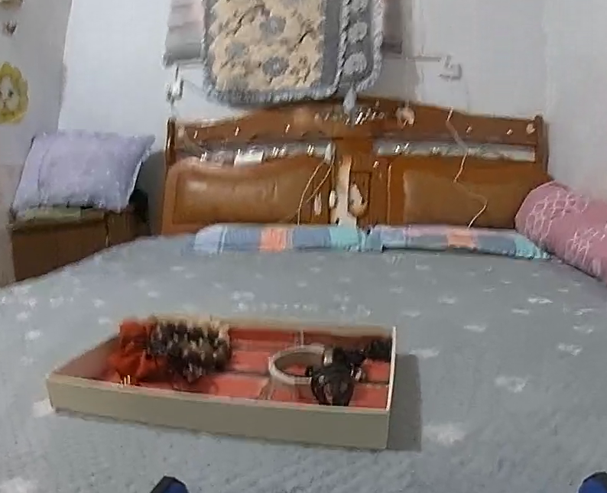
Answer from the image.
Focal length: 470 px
The z-distance from the camera to the spot at column 131, row 398 is 38 cm.
In terms of distance to the camera, between the spot at column 425, row 406 and the spot at column 160, row 92 the larger belongs to the spot at column 160, row 92.
The spot at column 308, row 348 is at a depth of 48 cm.
The spot at column 128, row 40 sits 227 cm from the camera.
The distance between the lens and the spot at column 481, row 238 is 162 cm.
The range from the camera to the spot at column 372, row 292 is 96 cm.
